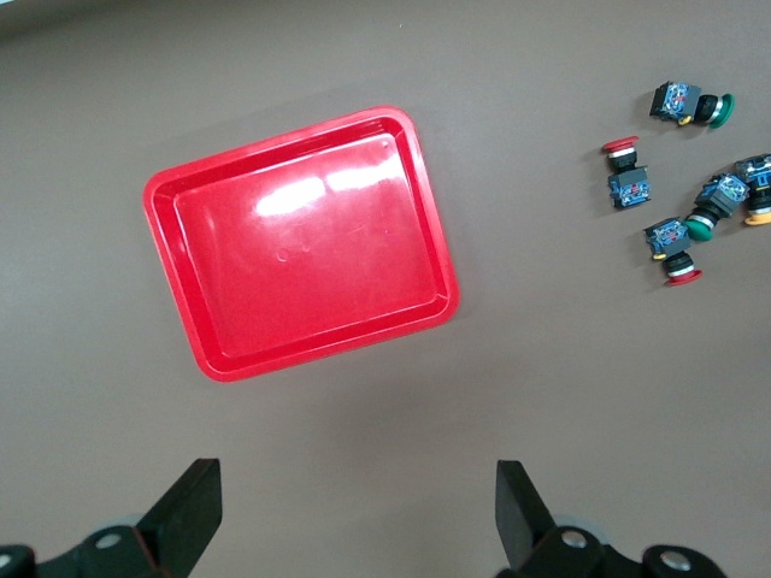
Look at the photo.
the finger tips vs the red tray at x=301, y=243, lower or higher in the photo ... Lower
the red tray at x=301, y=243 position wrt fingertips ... Left 9.8 cm, up 8.8 cm, forward 42.1 cm
